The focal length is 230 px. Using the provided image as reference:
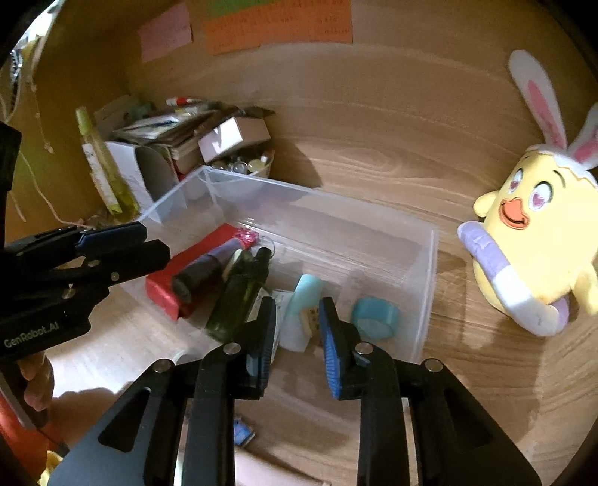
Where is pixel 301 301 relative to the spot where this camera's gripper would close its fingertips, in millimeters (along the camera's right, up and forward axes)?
(5, -8, 60)

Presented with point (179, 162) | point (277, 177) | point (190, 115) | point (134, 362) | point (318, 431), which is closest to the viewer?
point (318, 431)

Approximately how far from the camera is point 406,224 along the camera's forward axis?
0.175 meters

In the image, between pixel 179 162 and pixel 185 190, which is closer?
pixel 185 190

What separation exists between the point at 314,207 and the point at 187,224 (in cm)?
14.6

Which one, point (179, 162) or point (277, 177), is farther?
point (277, 177)

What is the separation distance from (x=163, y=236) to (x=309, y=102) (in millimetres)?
236

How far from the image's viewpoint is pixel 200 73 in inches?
10.25

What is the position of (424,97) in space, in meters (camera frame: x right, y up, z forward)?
(0.144, 0.167, 0.184)

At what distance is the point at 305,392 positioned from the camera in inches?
6.14

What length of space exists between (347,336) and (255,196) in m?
0.189

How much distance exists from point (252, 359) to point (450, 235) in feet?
0.954

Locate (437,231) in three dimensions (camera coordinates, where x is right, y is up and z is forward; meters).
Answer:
(0.115, 0.014, 0.160)

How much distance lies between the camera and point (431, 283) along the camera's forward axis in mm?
130

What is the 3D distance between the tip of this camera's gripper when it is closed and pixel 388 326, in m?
0.077

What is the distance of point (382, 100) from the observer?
0.691 feet

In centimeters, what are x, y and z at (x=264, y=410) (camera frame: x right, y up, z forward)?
(-2.3, -12.5, 14.7)

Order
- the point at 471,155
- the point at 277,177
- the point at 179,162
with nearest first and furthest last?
the point at 471,155 < the point at 179,162 < the point at 277,177

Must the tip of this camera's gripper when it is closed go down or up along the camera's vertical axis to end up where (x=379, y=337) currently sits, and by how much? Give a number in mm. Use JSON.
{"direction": "down", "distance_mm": 31}

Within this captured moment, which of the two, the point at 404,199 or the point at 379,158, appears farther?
the point at 404,199

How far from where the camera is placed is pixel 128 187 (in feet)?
0.991

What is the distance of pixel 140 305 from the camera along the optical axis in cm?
21.4

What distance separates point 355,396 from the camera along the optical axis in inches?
2.47

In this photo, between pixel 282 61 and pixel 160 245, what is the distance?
25.9cm

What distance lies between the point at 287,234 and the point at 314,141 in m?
0.137

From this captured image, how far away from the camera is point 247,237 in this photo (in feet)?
0.848

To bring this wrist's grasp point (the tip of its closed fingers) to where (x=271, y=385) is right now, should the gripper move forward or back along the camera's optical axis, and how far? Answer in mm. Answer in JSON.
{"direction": "forward", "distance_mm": 32}
